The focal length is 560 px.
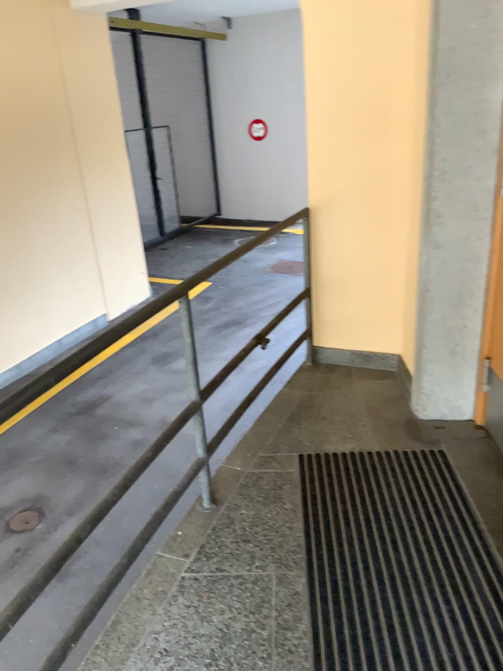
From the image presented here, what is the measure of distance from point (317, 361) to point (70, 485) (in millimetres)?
1920

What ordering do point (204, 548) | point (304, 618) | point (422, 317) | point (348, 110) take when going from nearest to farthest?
point (304, 618) → point (204, 548) → point (422, 317) → point (348, 110)

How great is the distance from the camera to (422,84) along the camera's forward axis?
103 inches

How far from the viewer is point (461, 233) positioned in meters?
2.30

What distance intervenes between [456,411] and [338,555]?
3.44ft

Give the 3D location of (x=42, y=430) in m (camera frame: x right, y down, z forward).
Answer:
(-1.71, 0.83, 4.55)

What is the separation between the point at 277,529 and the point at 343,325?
4.87 ft

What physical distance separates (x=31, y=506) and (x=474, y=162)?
131 inches

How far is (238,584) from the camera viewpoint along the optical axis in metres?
1.85

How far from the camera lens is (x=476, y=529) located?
2.00m

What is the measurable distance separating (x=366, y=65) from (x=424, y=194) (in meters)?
0.77

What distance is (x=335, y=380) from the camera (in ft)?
10.4

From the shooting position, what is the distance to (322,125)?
9.39 feet

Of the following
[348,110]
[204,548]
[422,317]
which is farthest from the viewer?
[348,110]

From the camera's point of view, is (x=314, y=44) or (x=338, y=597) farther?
(x=314, y=44)

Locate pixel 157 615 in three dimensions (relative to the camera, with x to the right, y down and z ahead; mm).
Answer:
(-297, 916, 1771)

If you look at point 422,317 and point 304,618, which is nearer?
point 304,618

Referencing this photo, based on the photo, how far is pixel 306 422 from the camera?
2764 mm

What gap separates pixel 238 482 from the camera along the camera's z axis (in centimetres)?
236

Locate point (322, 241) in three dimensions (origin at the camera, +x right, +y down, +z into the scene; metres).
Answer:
(0.40, -0.48, 3.09)

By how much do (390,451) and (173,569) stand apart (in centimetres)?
109

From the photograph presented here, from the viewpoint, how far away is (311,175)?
2.98 metres

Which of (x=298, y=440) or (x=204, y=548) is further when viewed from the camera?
(x=298, y=440)
